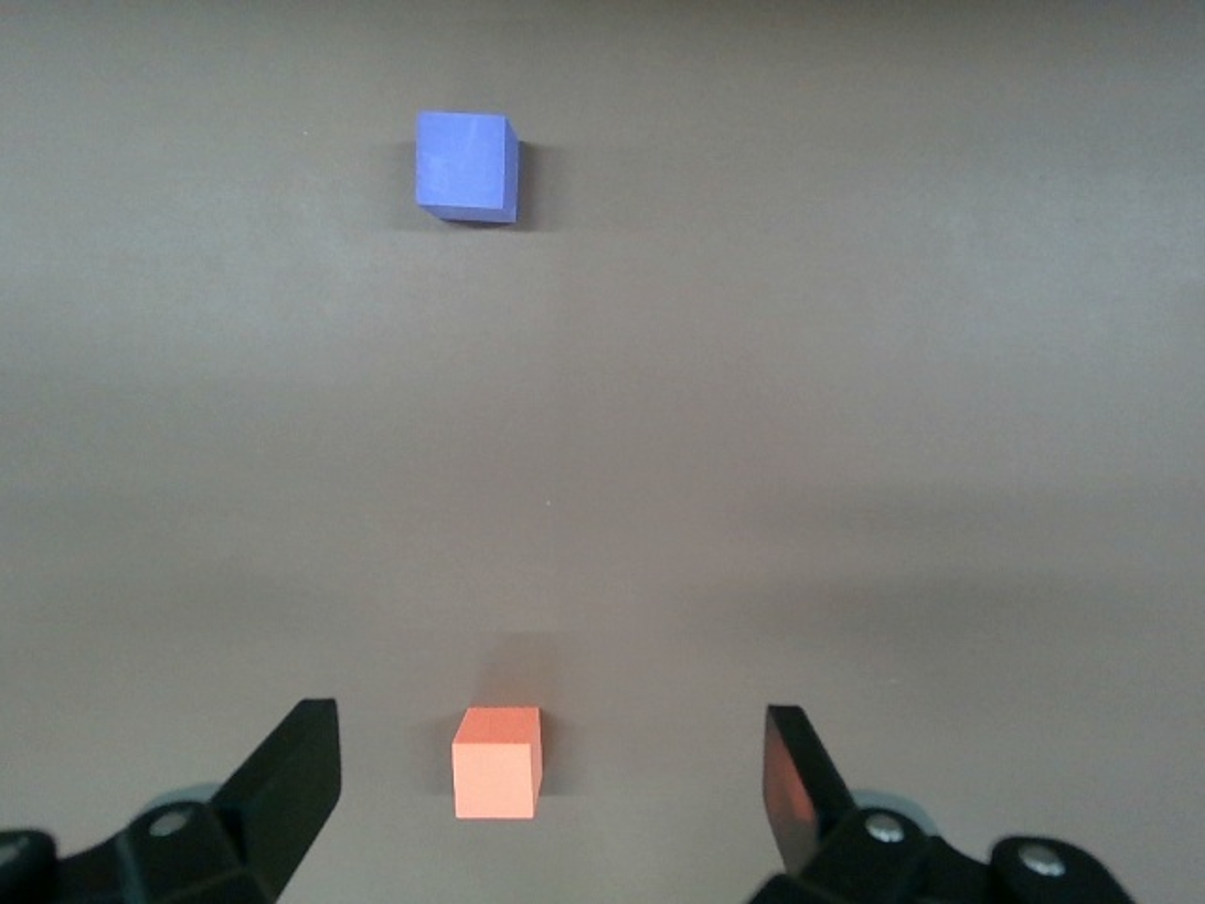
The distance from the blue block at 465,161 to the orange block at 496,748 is 427 mm.
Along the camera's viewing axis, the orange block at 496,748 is 556 mm out.
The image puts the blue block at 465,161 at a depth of 484 mm.
